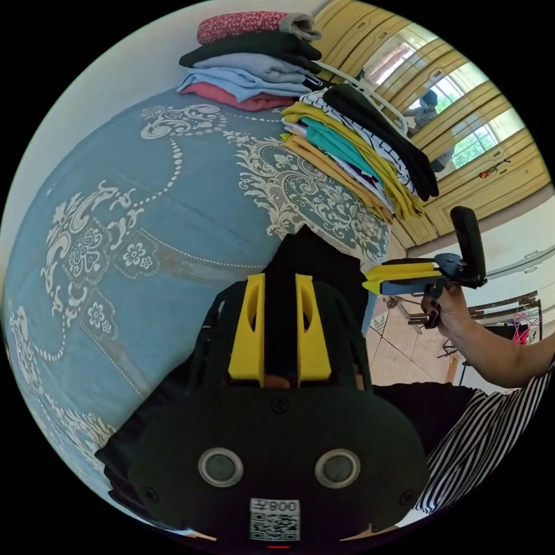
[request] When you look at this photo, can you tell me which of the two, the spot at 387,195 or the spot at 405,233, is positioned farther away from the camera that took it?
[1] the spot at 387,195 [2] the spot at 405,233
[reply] 2
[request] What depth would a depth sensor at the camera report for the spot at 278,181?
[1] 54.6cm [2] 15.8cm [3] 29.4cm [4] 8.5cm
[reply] 3
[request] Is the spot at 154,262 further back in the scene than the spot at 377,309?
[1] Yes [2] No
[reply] 2
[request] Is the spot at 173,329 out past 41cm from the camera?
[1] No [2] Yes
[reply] 1
